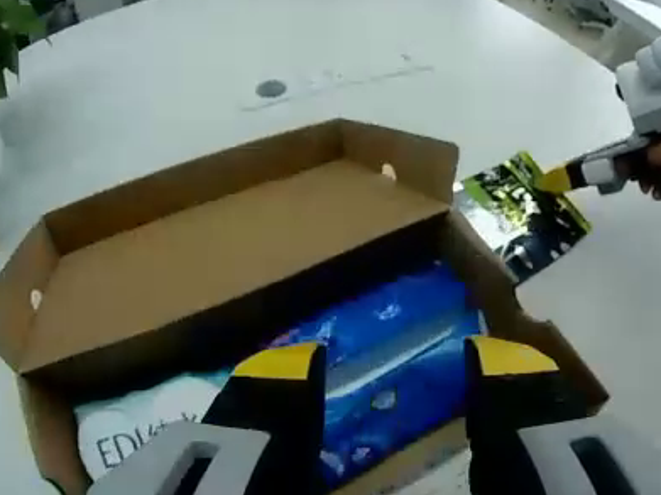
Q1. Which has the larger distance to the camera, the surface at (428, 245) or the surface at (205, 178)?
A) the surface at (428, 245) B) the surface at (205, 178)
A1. B) the surface at (205, 178)

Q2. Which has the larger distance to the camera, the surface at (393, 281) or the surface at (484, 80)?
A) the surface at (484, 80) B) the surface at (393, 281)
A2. A) the surface at (484, 80)

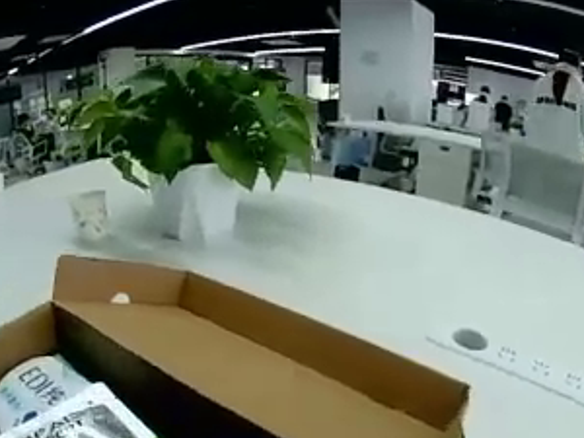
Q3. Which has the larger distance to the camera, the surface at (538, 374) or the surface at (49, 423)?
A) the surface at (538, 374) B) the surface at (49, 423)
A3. A) the surface at (538, 374)

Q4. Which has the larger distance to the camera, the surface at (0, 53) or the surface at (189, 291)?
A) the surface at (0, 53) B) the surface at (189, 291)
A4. A) the surface at (0, 53)

